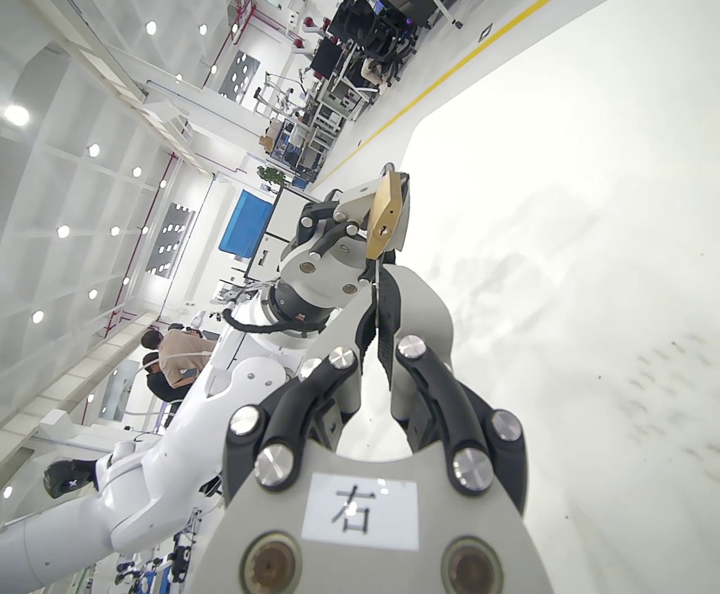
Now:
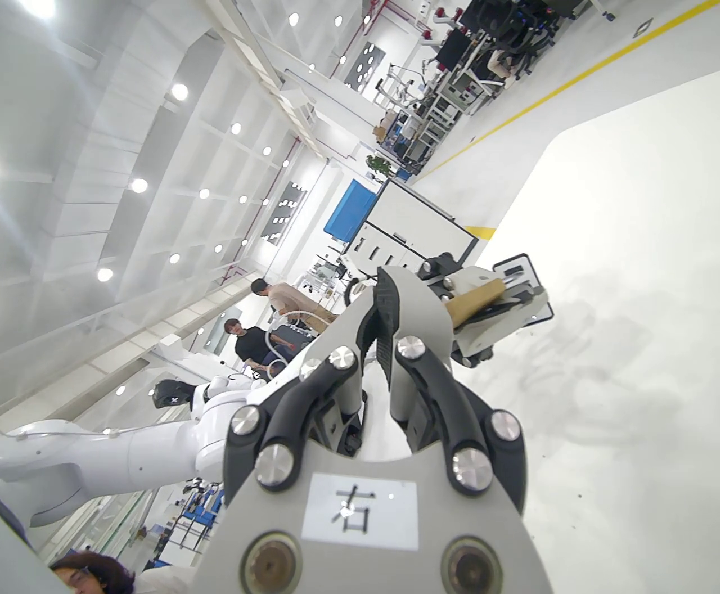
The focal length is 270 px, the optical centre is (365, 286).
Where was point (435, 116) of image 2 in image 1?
[321, 123]
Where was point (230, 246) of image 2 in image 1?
[108, 289]
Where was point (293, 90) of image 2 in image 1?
[160, 102]
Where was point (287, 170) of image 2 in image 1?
[166, 190]
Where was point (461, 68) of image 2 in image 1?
[337, 76]
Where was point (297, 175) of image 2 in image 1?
[180, 195]
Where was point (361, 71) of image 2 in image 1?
[236, 80]
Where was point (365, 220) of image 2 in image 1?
[265, 232]
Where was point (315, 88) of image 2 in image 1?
[186, 99]
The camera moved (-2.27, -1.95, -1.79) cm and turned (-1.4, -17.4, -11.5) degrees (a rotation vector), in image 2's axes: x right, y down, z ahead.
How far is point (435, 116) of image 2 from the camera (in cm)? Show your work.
Same point in image 1: (321, 123)
Lens distortion: small
Corrected for the turn = (321, 123) rotated by (1.4, 17.4, 11.5) degrees = (438, 114)
Parallax in x = 438 - 435 = 3 px, too small to triangulate
Depth by eye ~ 524.2 cm
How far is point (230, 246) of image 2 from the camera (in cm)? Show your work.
Same point in image 1: (108, 289)
Lens distortion: too large to triangulate
Depth by eye ~ 603.2 cm
